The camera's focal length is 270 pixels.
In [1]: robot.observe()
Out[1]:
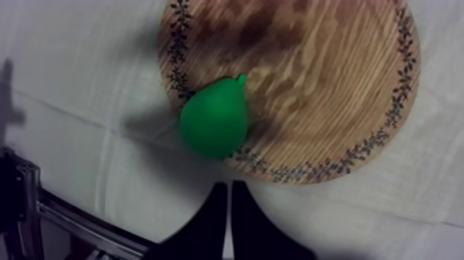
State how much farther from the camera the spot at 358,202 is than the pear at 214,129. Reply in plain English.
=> 68 mm farther.
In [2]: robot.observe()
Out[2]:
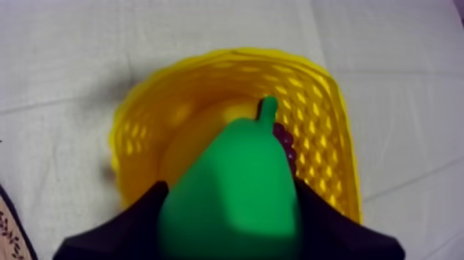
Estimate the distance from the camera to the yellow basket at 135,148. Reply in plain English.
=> It's about 180 mm away.
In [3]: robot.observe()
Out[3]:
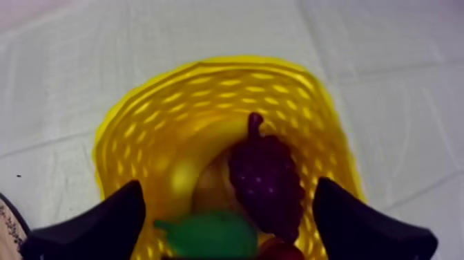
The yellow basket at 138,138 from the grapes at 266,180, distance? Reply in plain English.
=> Close to 112 mm.
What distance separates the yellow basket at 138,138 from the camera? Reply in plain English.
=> It's 203 mm away.
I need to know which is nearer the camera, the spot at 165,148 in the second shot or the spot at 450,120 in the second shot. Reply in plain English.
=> I'd say the spot at 165,148 in the second shot.
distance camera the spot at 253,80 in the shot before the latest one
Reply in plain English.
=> That's 236 mm.
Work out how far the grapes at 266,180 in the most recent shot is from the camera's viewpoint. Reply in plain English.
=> The depth is 229 mm.
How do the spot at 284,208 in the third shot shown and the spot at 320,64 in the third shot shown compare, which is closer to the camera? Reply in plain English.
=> The spot at 284,208 in the third shot shown, by the look of it.
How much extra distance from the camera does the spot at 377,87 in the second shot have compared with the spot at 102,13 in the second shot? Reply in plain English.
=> Roughly 86 mm farther from the camera.
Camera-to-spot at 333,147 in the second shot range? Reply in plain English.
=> It's 229 mm away.
